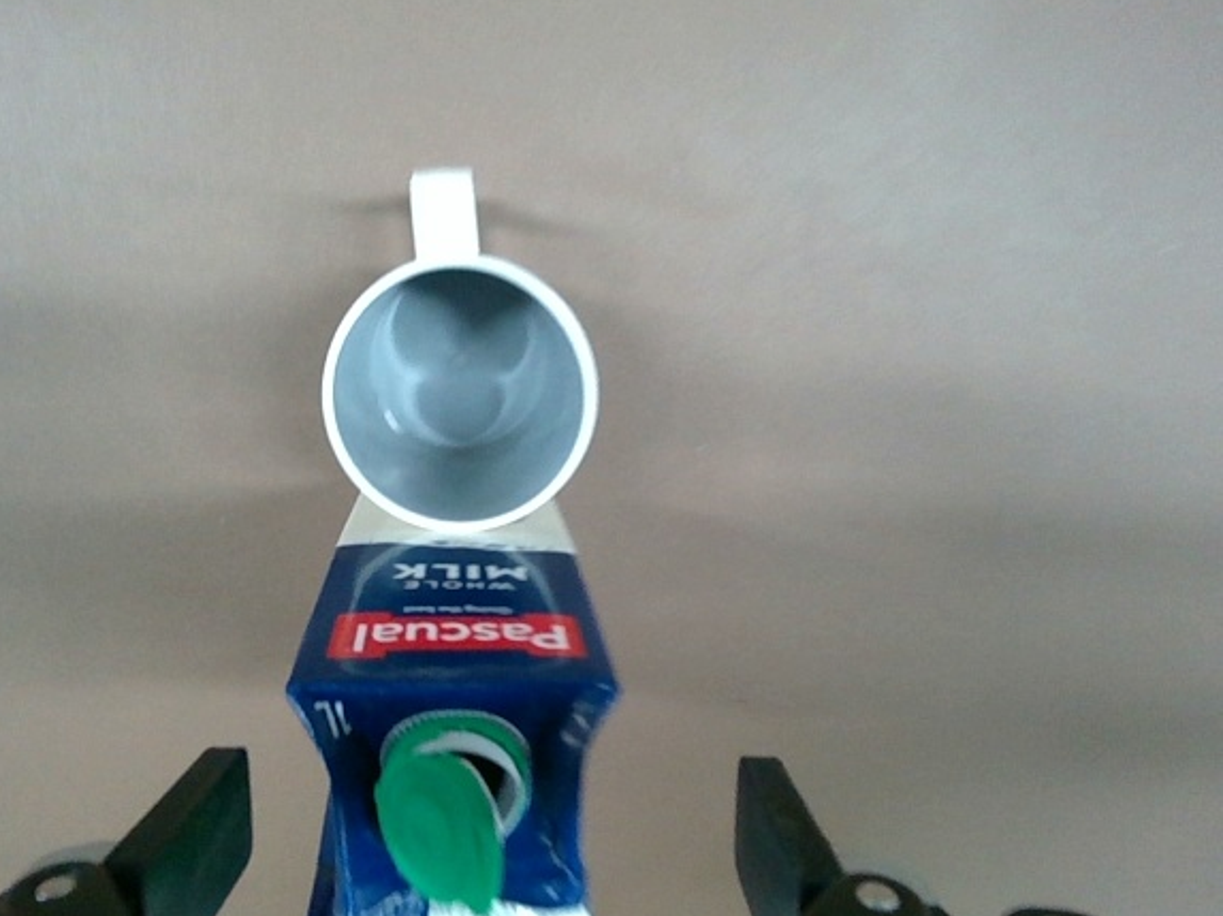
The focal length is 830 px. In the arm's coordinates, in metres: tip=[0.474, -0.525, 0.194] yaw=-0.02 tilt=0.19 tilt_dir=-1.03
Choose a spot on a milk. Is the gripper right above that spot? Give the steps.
Milk: pixel (457, 786)
Spot straight below the gripper: (494, 800)
Error right in the image ≈ -0.007 m
Error up in the image ≈ 0.008 m
Image right, in the arm's axes = (cos(yaw), sin(yaw)) = (cos(-0.02), sin(-0.02)) = (1.000, -0.020)
Image up, in the arm's axes = (-sin(yaw), cos(yaw)) = (0.020, 1.000)
Move = error right × image right + error up × image up = -0.007 × (1.000, -0.020) + 0.008 × (0.020, 1.000) = (-0.007, 0.008) m
Goal = tip + move = (0.474, -0.525) + (-0.007, 0.008) = (0.467, -0.517) m
Length of the move = √((-0.007)² + 0.008²) = 0.011 m
Lined up (within 0.02 m)? 0.011 < 0.02, so yes
